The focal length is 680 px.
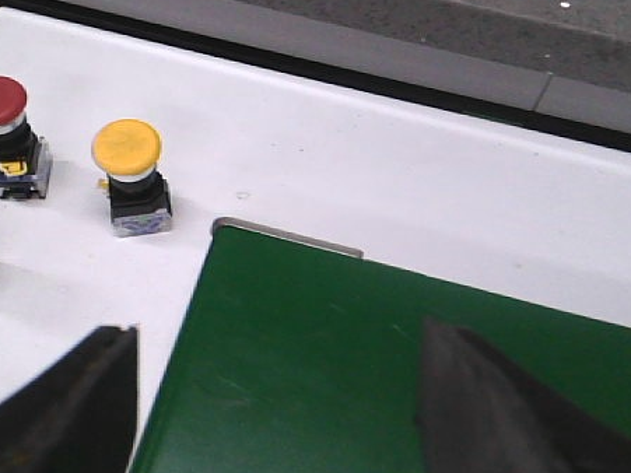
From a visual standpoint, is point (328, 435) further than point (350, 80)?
No

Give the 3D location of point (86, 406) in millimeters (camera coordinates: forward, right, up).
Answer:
(89, -30, -22)

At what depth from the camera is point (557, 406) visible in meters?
0.09

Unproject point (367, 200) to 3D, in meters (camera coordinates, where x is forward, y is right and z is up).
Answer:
(0.454, 0.034, 0.024)

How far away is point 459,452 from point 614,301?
1.207 feet

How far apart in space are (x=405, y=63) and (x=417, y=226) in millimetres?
122

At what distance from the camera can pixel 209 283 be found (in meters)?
0.34

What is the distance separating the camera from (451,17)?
0.43 meters

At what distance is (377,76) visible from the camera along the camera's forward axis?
1.670 feet

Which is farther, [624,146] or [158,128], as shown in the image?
[624,146]

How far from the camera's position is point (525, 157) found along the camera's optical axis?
48.7 cm

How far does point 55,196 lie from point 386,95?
0.25 m

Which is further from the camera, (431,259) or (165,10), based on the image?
(165,10)

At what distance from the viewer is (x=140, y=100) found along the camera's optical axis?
0.48 meters

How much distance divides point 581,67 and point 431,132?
104 millimetres

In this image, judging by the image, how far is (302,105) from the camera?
19.42 inches

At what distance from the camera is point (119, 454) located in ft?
0.34

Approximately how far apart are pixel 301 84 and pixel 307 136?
0.161 ft

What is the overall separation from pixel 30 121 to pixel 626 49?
0.39 metres

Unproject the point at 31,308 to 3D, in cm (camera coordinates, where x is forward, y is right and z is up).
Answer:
(39.4, -16.5, -4.2)

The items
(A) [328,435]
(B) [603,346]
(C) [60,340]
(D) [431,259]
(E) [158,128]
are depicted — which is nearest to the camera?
(A) [328,435]

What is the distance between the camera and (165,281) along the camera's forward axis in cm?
41.1

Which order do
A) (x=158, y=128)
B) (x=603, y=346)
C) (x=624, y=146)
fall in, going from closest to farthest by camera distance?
(x=603, y=346) < (x=158, y=128) < (x=624, y=146)
